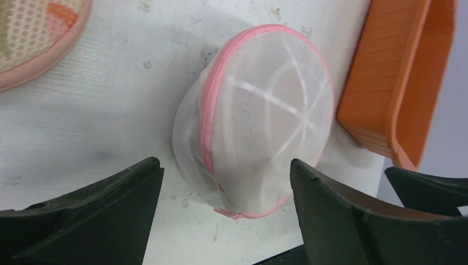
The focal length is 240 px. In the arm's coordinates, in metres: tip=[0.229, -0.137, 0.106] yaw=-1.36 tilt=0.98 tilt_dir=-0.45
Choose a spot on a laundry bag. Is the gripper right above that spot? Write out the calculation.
Laundry bag: at (254, 117)
Where the gripper would land: (223, 162)
Error right in the picture: about 0.023 m
Error up in the picture: about 0.027 m
Picture right, in the arm's axes = (cos(yaw), sin(yaw)) = (cos(-1.36), sin(-1.36)) = (0.209, -0.978)
Picture up, in the arm's axes = (-sin(yaw), cos(yaw)) = (0.978, 0.209)
Move = error right * picture right + error up * picture up = 0.023 * (0.209, -0.978) + 0.027 * (0.978, 0.209) = (0.031, -0.017) m
New position = tip + move = (0.229, -0.137) + (0.031, -0.017) = (0.260, -0.154) m
Length of the move = sqrt(0.031^2 + (-0.017)^2) = 0.035 m
Lined up (within 0.02 m)? 0.035 >= 0.02, so no
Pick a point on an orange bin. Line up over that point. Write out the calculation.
Orange bin: at (394, 83)
Where the gripper would land: (223, 162)
Error right in the picture: about 0.350 m
Error up in the picture: about 0.061 m
Picture right, in the arm's axes = (cos(yaw), sin(yaw)) = (cos(-1.36), sin(-1.36)) = (0.209, -0.978)
Picture up, in the arm's axes = (-sin(yaw), cos(yaw)) = (0.978, 0.209)
Move = error right * picture right + error up * picture up = 0.350 * (0.209, -0.978) + 0.061 * (0.978, 0.209) = (0.133, -0.330) m
New position = tip + move = (0.229, -0.137) + (0.133, -0.330) = (0.362, -0.467) m
Length of the move = sqrt(0.133^2 + (-0.330)^2) = 0.356 m
Lined up before the move (within 0.02 m)? 0.356 >= 0.02, so no
